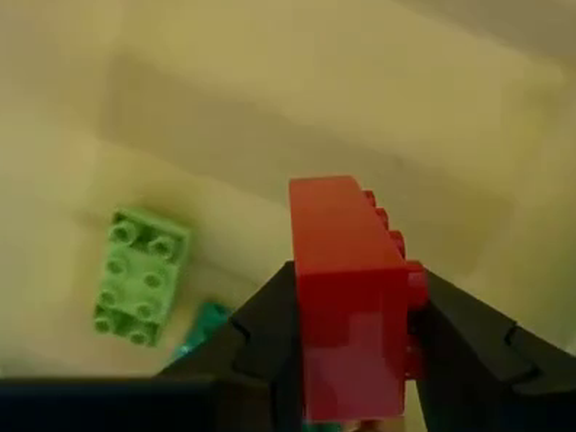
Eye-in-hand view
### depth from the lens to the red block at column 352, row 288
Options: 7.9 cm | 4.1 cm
7.9 cm

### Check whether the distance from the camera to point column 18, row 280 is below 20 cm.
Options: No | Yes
No

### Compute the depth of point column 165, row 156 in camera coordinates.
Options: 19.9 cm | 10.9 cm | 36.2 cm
19.9 cm

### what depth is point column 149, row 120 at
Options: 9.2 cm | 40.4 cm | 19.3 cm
19.3 cm

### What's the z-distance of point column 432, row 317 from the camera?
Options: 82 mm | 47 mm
82 mm

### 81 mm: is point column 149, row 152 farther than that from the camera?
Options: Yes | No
Yes

